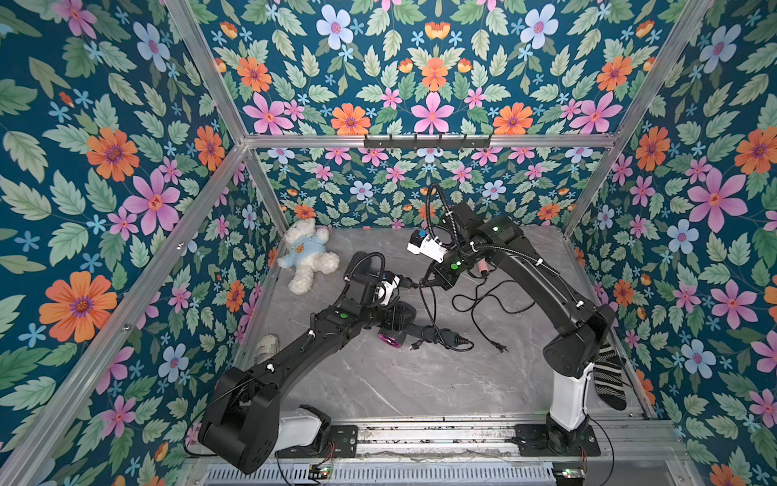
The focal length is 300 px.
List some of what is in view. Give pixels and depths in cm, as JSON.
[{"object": "white teddy bear blue shirt", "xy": [308, 252], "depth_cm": 105.2}]
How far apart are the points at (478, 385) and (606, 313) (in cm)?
47.0
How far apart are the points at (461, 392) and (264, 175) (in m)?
0.972
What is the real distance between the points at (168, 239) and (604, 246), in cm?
129.1
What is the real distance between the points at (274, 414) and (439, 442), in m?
0.494
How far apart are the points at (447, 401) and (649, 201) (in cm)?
80.7
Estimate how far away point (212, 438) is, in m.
0.423
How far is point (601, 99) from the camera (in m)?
0.865
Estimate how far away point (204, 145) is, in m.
0.805
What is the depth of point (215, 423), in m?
0.425
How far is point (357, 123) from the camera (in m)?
0.917
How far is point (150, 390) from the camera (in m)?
0.645
